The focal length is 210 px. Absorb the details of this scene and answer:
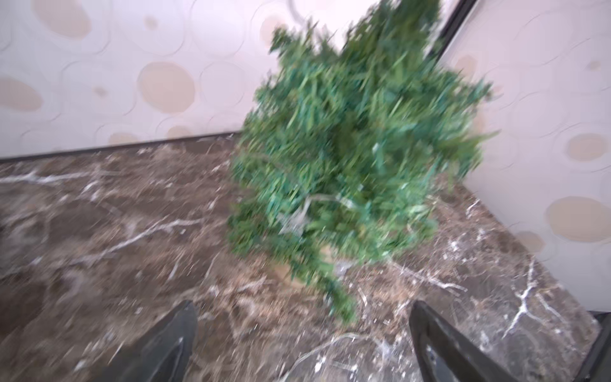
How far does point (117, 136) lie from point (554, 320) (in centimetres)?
99.5

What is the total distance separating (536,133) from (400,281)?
1.684ft

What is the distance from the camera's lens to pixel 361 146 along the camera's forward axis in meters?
0.151

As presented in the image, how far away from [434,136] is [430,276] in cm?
39.9

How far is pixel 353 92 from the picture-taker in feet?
0.505

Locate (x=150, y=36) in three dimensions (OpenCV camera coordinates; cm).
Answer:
(-26.9, -25.6, 37.8)

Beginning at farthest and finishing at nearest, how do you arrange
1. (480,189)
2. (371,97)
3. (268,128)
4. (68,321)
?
(480,189)
(68,321)
(268,128)
(371,97)

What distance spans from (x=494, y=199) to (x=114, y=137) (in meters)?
1.011

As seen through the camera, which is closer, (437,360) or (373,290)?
(437,360)

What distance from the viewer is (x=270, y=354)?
30.7 cm

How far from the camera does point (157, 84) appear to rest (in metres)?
0.436

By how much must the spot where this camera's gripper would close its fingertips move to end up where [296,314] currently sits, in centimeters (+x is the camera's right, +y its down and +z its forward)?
(-1.0, 13.5, 24.8)

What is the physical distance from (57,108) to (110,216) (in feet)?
0.724

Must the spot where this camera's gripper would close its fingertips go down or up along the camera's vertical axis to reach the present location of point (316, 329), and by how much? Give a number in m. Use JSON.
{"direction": "down", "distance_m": 0.155}

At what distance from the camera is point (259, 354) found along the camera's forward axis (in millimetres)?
303

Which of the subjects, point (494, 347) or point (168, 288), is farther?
point (494, 347)

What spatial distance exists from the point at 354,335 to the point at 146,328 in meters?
0.306

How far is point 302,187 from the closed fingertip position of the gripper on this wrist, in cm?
9.7

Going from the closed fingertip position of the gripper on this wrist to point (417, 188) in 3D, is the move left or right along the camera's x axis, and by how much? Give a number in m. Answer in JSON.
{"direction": "right", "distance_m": 0.086}

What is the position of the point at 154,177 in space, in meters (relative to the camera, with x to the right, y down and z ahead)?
(-0.298, -0.024, 0.431)

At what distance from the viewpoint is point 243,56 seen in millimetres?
471

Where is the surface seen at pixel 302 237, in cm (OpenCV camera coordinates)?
(0.0, 4.7, 22.7)

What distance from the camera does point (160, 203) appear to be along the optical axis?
0.401 meters

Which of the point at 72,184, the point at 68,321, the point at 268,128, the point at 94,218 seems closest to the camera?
the point at 268,128

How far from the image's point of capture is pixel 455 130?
0.142m

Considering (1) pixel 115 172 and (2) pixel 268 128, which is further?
(1) pixel 115 172

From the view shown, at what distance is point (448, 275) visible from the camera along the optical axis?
1.468 feet
